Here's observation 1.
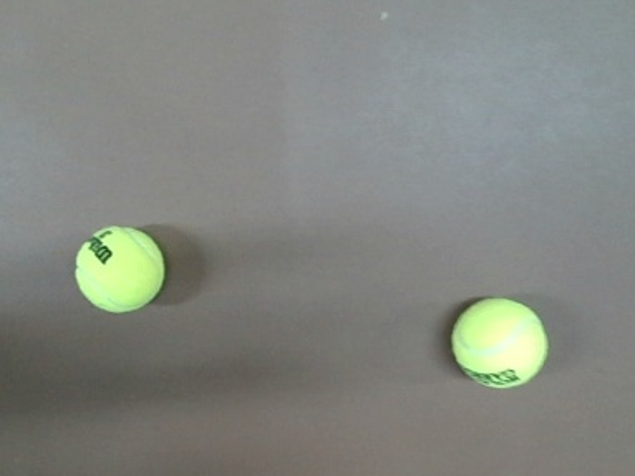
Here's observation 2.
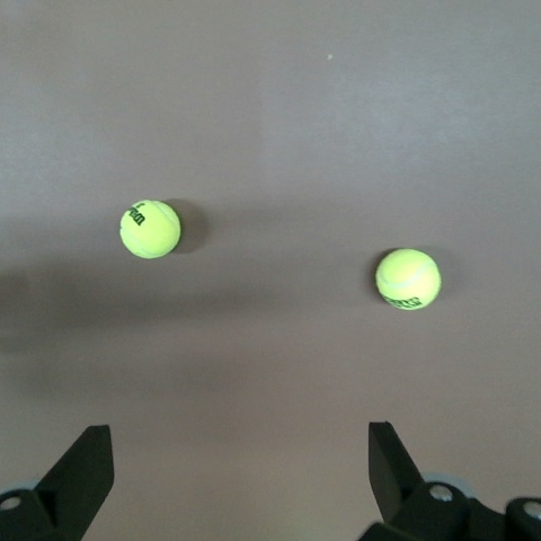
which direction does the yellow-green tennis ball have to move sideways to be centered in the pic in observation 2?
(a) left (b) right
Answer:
a
